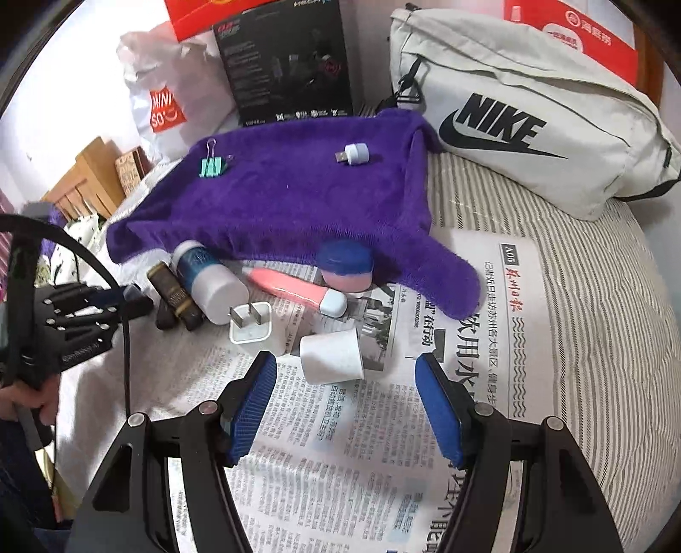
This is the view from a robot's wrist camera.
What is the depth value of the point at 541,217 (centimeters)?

20.7cm or so.

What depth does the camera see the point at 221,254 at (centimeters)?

21.2cm, roughly.

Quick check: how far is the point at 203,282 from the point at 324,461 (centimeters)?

It comes to 13.6cm.

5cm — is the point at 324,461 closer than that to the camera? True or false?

false

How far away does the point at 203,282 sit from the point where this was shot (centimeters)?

Roughly 16.0cm from the viewpoint.

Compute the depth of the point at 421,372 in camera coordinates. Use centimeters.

Depth: 10.5cm.

